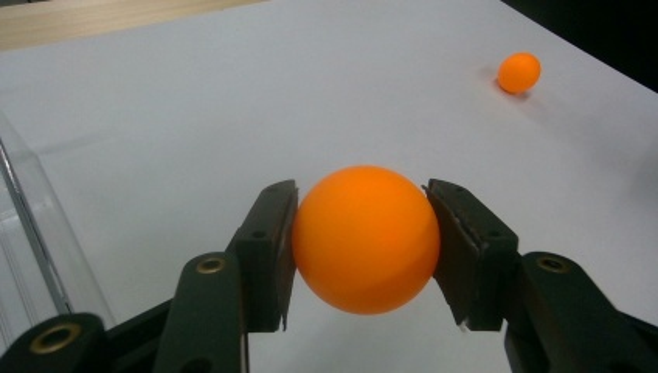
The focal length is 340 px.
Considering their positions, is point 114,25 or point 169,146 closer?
point 169,146

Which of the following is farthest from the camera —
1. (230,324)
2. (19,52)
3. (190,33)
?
(190,33)

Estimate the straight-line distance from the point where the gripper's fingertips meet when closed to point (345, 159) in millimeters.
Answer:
150

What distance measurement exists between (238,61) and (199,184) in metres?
0.135

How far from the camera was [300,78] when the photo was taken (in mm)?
304

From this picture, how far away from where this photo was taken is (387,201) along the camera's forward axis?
69 mm

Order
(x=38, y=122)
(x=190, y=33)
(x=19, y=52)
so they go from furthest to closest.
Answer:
(x=190, y=33)
(x=19, y=52)
(x=38, y=122)

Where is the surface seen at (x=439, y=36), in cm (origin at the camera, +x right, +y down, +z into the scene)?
(13.2, -18.0, 40.1)

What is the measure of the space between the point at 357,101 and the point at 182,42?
165 millimetres

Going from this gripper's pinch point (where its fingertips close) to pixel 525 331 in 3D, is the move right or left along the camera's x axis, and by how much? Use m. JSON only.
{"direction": "right", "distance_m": 0.029}

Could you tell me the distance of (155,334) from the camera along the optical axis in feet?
0.212

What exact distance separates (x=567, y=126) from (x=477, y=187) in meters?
0.162

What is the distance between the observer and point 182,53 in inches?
11.43

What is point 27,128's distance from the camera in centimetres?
21.8

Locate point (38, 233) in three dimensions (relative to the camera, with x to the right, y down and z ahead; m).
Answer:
(-0.101, 0.016, 0.116)

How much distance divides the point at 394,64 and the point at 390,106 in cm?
6.7

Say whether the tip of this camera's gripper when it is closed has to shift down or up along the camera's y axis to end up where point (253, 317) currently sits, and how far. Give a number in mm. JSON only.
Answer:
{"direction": "down", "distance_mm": 22}

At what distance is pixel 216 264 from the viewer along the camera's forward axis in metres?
0.069

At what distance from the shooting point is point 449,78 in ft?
1.163

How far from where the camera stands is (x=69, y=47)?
0.267 meters

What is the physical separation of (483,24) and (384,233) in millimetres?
479

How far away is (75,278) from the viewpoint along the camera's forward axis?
175 millimetres

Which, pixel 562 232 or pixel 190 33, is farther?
pixel 190 33

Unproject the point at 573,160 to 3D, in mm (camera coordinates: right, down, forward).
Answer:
(232, -25, 318)

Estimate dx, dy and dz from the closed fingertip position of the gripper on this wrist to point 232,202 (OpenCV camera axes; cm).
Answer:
(-7.3, 0.3, 10.6)

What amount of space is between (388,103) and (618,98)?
1.018 ft

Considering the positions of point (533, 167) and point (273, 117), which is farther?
point (533, 167)
